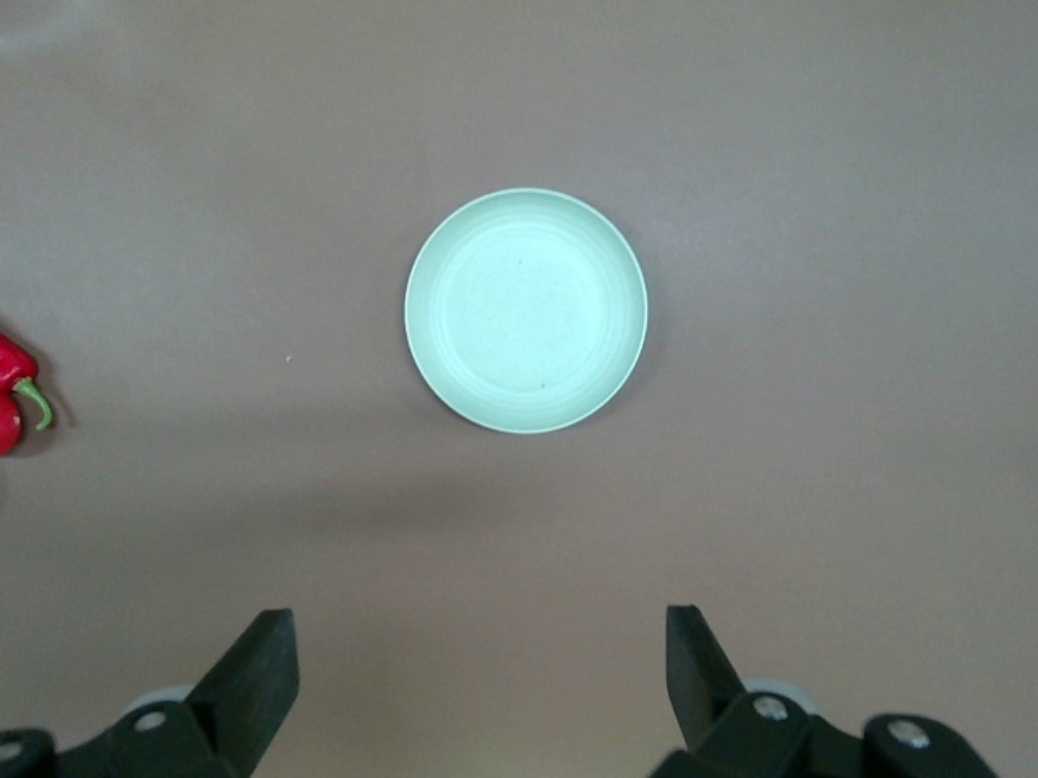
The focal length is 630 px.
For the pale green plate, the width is 227 mm.
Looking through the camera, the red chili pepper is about 606 mm away.
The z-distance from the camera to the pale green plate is 598 mm.
